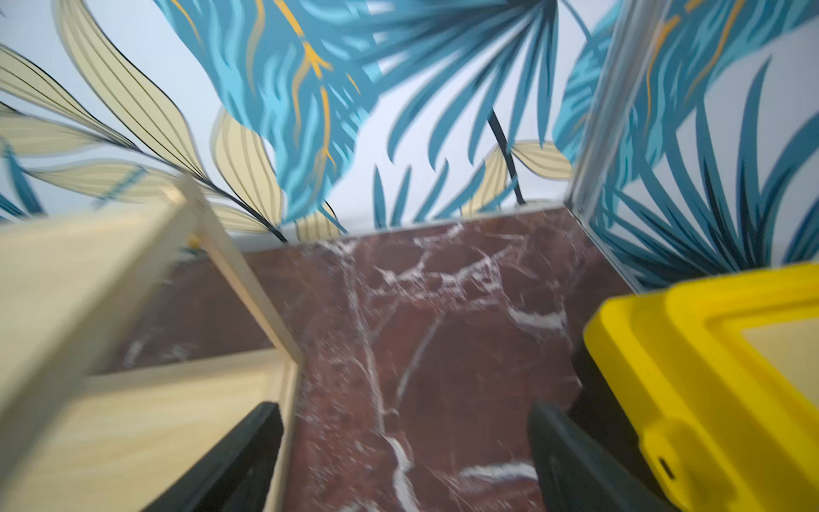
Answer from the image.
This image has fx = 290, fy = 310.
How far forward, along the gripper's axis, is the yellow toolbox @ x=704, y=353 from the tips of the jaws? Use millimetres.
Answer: 34 millimetres
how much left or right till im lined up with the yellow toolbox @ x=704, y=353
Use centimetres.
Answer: 13.4 centimetres right
